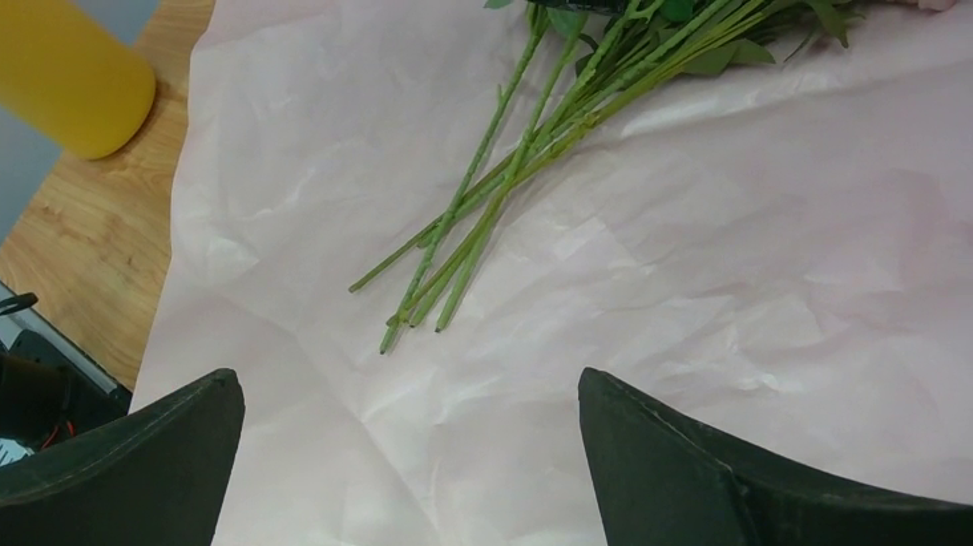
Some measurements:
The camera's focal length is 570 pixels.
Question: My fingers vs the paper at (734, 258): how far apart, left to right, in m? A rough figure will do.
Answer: 0.17 meters to the right

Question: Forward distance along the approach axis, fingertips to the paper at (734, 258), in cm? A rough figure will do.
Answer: around 12 centimeters

